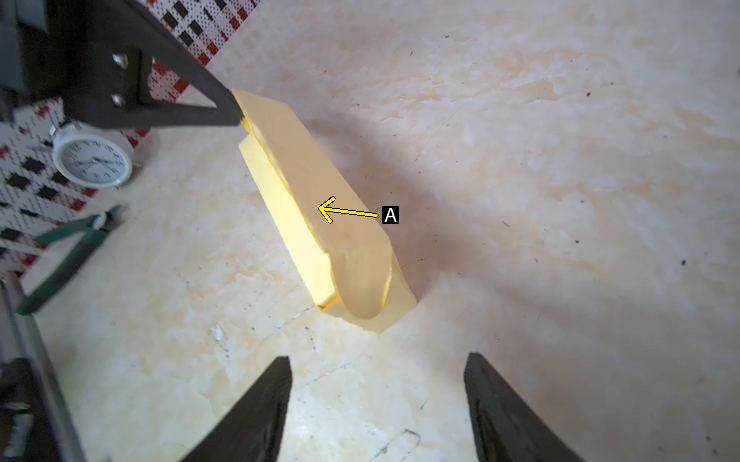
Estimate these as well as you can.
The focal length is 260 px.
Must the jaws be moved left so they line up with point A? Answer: yes
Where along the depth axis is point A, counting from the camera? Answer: 135 millimeters
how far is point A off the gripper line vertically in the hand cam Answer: up 34 millimeters
